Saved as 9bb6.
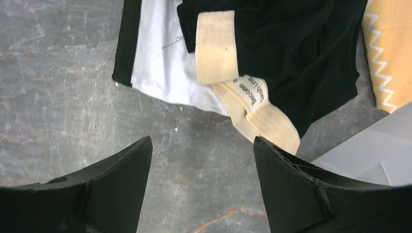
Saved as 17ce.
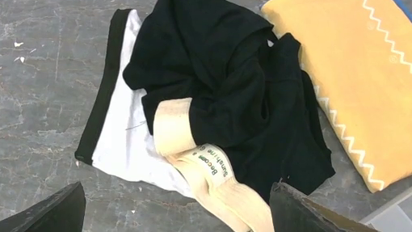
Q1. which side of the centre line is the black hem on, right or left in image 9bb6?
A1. left

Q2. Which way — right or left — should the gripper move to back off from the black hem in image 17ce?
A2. right

